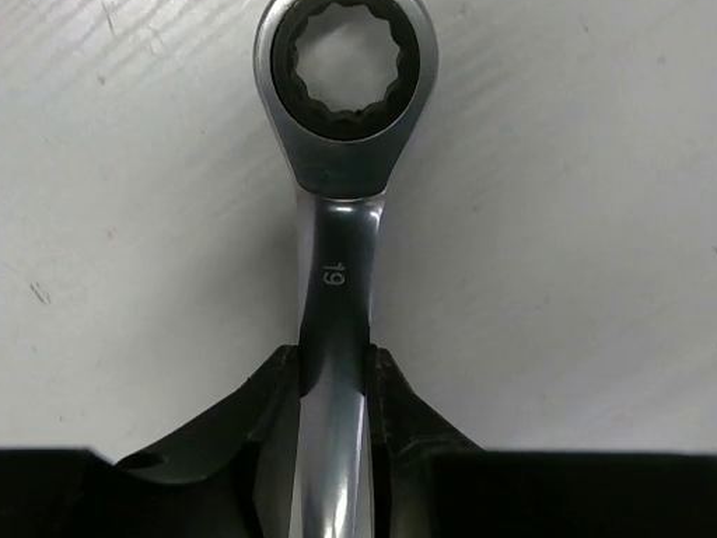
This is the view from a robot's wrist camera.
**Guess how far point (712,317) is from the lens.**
0.165 meters

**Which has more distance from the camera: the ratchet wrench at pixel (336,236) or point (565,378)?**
Point (565,378)

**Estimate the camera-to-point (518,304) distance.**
0.156 meters

